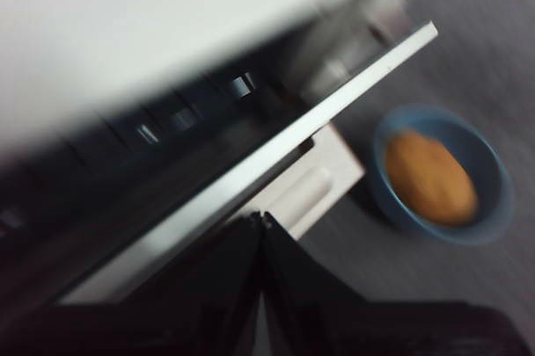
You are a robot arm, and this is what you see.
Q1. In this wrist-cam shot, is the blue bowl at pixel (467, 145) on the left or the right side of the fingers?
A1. Going by the photo, right.

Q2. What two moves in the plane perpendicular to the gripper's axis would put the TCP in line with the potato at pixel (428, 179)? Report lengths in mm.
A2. Move 141 mm to the right and 75 mm down.

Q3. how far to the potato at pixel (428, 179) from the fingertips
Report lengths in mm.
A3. Distance is 258 mm.

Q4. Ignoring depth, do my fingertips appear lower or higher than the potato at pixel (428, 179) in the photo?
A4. In the photo, the fingertips appear lower than the potato at pixel (428, 179).

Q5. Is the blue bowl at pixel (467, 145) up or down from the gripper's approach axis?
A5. Move down.

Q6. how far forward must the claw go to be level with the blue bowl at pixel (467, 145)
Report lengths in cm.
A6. Roughly 24.5 cm ahead of the tips.

